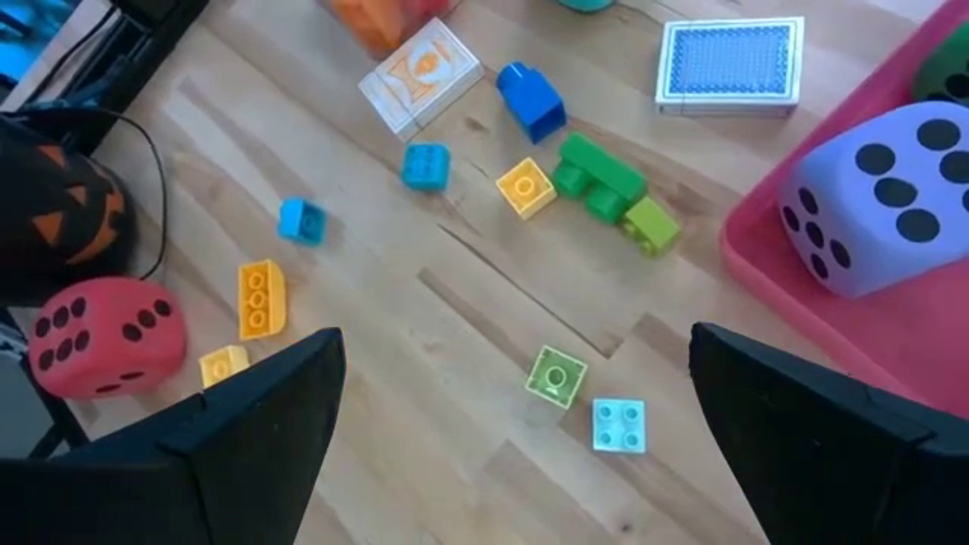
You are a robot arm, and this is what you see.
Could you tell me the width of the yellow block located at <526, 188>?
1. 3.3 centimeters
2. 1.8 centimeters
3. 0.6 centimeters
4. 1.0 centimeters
1
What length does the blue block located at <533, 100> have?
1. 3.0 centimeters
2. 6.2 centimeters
2
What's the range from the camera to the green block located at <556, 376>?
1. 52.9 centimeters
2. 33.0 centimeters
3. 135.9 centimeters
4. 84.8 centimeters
2
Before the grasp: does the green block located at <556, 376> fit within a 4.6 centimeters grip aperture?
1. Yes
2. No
1
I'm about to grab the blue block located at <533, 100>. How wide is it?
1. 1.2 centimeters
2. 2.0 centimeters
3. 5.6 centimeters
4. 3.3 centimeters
4
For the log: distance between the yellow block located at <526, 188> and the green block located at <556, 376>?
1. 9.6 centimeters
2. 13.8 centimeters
2
